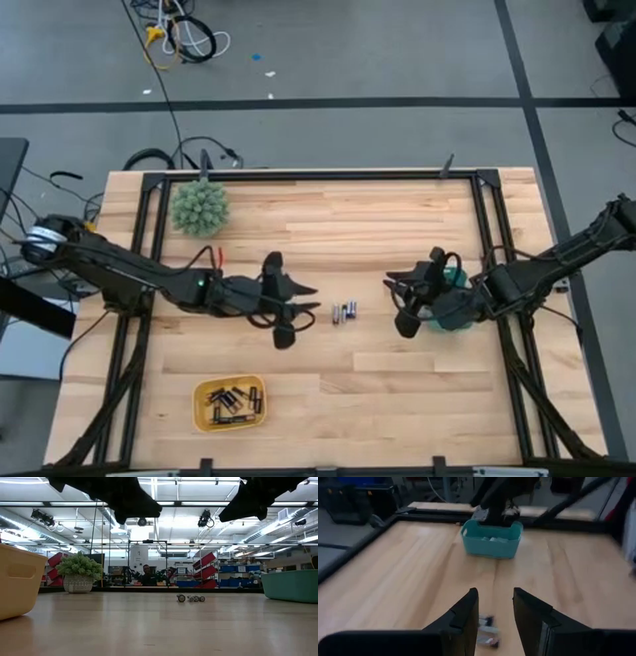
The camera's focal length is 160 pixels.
| which nearer the spot at column 603, row 496 vs the spot at column 442, row 490 | The spot at column 603, row 496 |
| larger camera distance the spot at column 426, row 550 or the batteries at column 487, row 629 | The spot at column 426, row 550 |
| true distance the spot at column 601, row 596 to the batteries at column 487, row 629 | 247 mm |
| the spot at column 577, row 566 camera depth | 396 mm |
| distance camera to the spot at column 511, row 593 | 336 mm |
| the spot at column 340, row 516 distance to camera | 2391 mm |
| viewer distance to the spot at column 601, row 596 | 327 mm |
